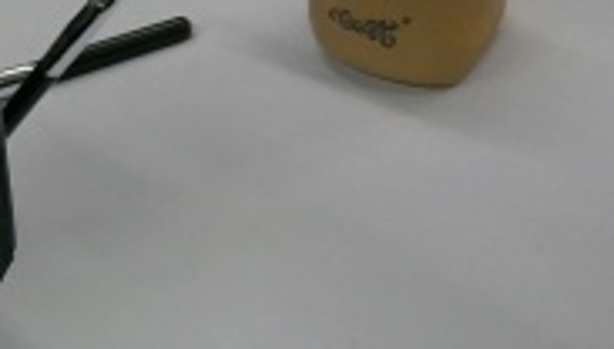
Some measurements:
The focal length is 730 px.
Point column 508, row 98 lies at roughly 0.301 meters from the camera.
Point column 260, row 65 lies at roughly 0.341 meters from the camera.
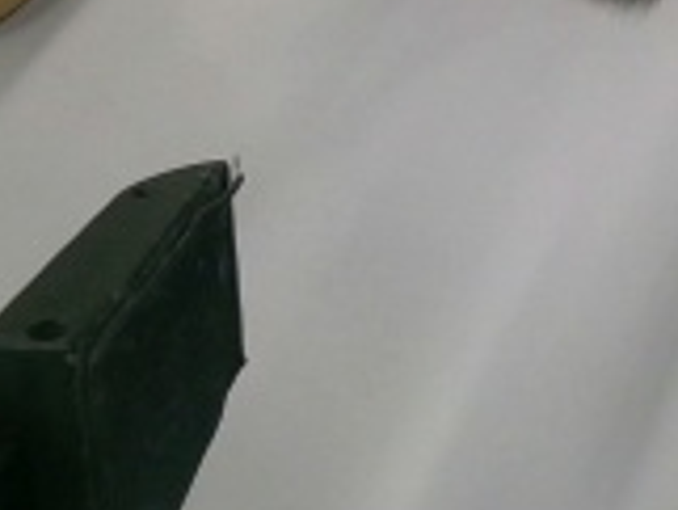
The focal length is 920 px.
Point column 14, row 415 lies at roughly 0.072 meters from the camera.
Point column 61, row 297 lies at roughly 0.077 meters from the camera.
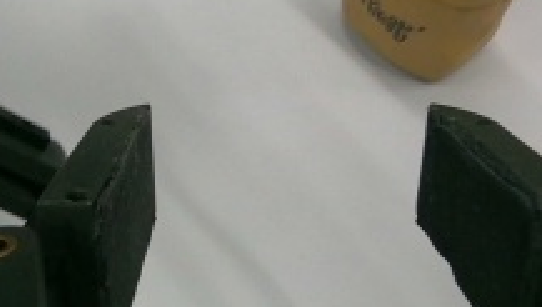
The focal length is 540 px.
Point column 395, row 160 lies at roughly 0.273 meters from the camera.
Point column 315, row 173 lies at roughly 0.267 meters from the camera.
